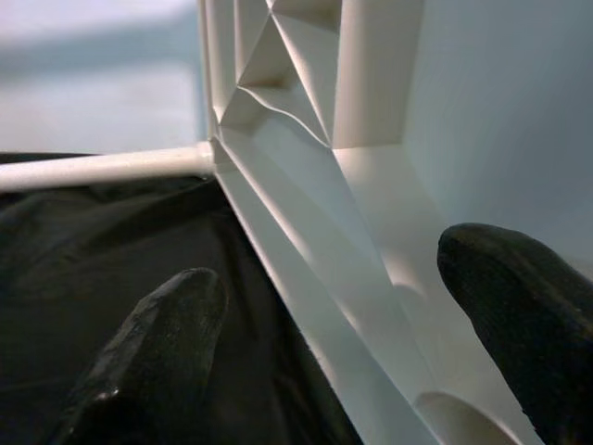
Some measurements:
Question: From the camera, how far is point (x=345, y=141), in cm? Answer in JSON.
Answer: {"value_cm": 13.6}

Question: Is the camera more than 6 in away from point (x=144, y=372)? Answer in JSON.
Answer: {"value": false}

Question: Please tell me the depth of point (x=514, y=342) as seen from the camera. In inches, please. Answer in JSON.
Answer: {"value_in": 2.8}

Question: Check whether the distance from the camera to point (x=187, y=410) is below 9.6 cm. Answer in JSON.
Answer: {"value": true}

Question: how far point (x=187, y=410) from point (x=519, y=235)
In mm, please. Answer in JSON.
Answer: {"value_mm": 77}

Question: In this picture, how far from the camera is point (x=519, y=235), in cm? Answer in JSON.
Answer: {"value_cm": 7.9}

